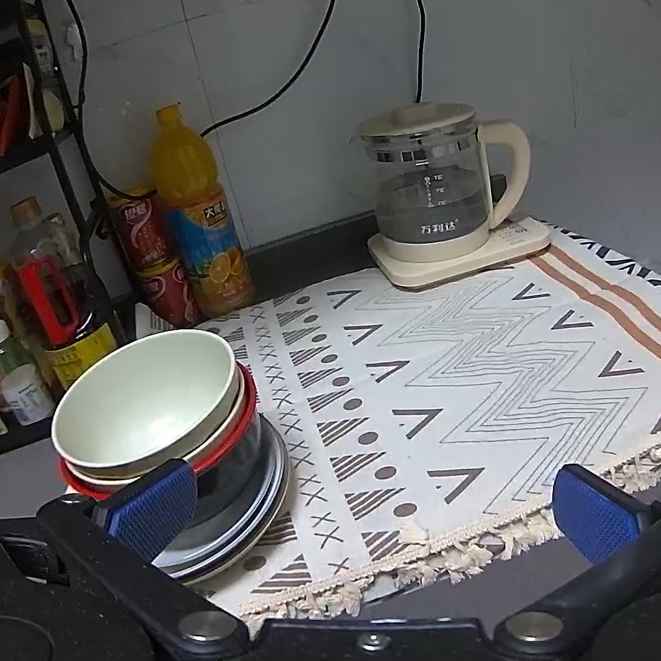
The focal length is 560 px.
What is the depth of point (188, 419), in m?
0.432
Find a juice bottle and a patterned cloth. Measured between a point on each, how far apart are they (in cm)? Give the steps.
Juice bottle: at (184, 171), depth ≈ 61.2 cm
Patterned cloth: at (428, 417), depth ≈ 48.7 cm
Gap across the image ≈ 38.1 cm
Depth gap = 61.2 - 48.7 = 12.5 cm
Total distance = sqrt(gap across the image^2 + depth gap^2) = sqrt(38.1^2 + 12.5^2) = 40.1 cm
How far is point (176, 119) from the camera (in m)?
0.598
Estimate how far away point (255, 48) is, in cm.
64.7
